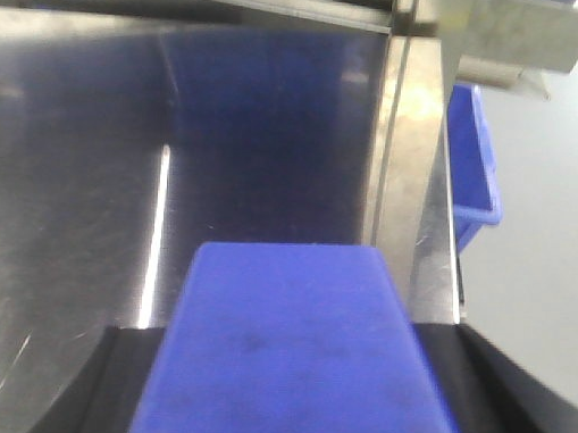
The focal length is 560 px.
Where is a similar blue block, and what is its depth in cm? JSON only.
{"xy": [291, 391], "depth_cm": 7.7}
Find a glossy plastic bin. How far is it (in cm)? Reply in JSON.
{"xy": [467, 147], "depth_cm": 107.5}
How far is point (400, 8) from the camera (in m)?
0.451
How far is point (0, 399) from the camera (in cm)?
26.7
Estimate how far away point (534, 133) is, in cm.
146.1
